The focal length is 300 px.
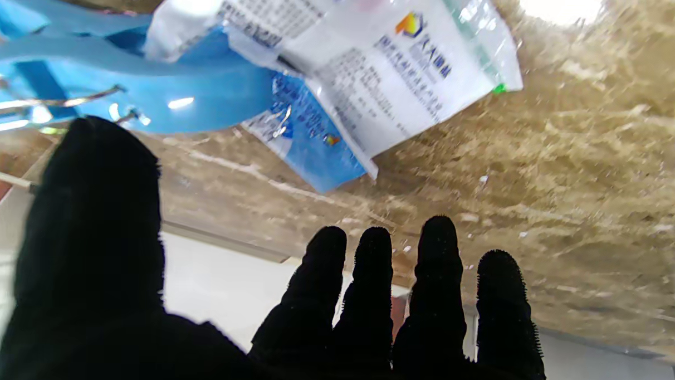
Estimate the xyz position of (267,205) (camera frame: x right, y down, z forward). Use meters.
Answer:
(-0.074, 0.016, 0.322)

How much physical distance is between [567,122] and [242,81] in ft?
0.48

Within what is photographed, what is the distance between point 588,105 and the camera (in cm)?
13.0

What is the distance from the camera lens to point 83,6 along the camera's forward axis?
5.85 inches

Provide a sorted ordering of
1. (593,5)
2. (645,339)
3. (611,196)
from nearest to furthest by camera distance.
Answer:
(593,5)
(611,196)
(645,339)

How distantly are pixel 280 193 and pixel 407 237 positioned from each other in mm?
131

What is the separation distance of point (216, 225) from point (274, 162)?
245 millimetres

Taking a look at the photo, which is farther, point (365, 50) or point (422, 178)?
point (422, 178)

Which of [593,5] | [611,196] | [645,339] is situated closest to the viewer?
[593,5]

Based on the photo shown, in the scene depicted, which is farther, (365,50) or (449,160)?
(449,160)

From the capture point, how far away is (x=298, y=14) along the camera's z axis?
0.10 m

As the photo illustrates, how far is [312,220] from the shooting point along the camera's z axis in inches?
12.94

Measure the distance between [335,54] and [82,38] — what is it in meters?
0.09

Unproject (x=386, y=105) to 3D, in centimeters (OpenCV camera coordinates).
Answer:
(2.1, -3.5, 12.8)

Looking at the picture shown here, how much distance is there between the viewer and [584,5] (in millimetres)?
99

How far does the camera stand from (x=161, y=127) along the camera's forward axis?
4.88 inches

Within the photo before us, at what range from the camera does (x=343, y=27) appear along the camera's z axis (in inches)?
4.08

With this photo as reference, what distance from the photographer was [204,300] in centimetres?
52.8

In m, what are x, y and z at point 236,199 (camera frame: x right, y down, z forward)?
(-0.109, 0.010, 0.331)

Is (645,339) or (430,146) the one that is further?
(645,339)

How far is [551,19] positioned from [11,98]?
7.66 inches

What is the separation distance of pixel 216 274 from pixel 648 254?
0.57 metres

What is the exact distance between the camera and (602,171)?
162 mm
